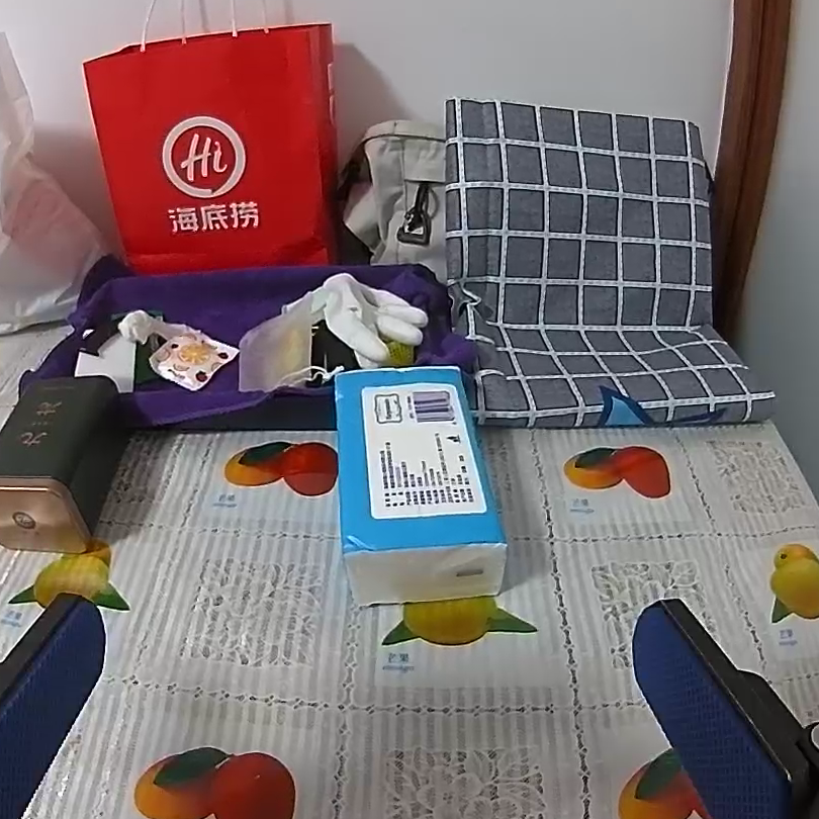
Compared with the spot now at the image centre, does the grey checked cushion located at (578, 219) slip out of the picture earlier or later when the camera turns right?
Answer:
Later.
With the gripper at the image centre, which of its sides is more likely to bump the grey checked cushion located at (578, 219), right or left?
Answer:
Right.
